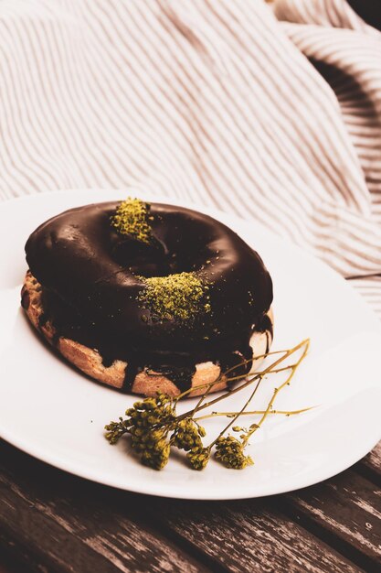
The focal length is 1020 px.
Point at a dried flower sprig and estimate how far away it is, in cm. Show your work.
Pixel: (187, 428)
Edge pixels: (111, 443), (306, 353)
Apparent size = sqrt((306 - 111)^2 + (443 - 353)^2) = 215 px
Actual size ≈ 7.4 cm
Distance = focal length * actual size / apparent size = 1020 * 7.4 / 215 = 35.1 cm
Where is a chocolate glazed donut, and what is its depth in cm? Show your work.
Pixel: (117, 286)
Edge pixels: (29, 268), (269, 318)
Apparent size = sqrt((269 - 29)^2 + (318 - 268)^2) = 245 px
Actual size ≈ 9.5 cm
Distance = focal length * actual size / apparent size = 1020 * 9.5 / 245 = 39.6 cm
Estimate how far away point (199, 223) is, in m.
0.439
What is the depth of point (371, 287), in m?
0.553
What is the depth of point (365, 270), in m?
0.562
